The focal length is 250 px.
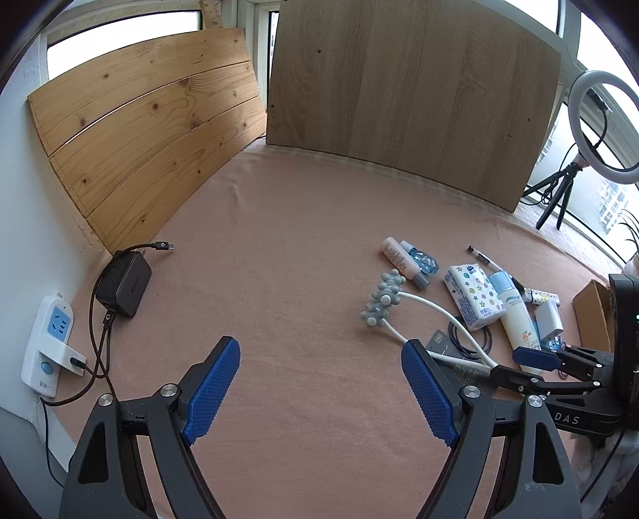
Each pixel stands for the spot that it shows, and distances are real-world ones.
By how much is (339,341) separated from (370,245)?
130 millimetres

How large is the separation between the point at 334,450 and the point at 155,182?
0.366 meters

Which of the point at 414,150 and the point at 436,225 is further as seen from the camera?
the point at 414,150

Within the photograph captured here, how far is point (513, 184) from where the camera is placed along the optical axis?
0.361m

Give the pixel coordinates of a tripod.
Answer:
(570,171)

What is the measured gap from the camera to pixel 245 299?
0.236 meters

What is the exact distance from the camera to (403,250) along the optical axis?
270 mm

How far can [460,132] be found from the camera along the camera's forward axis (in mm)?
340

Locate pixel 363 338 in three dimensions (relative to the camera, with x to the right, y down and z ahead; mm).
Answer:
(40, 62, 222)

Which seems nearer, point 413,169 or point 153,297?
point 153,297

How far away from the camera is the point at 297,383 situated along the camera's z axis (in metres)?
0.192

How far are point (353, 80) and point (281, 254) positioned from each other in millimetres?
335

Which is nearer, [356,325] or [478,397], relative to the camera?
[478,397]

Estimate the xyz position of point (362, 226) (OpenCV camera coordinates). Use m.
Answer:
(0.054, -0.059, 0.313)

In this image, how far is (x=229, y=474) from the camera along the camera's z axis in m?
0.137

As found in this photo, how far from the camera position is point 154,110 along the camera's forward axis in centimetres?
22.0

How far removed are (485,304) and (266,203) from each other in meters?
0.302

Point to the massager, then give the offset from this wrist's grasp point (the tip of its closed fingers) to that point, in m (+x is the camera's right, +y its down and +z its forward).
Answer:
(385, 297), offset (0.053, -0.014, 0.066)

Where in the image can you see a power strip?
[46,347]

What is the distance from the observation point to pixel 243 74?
36.0cm
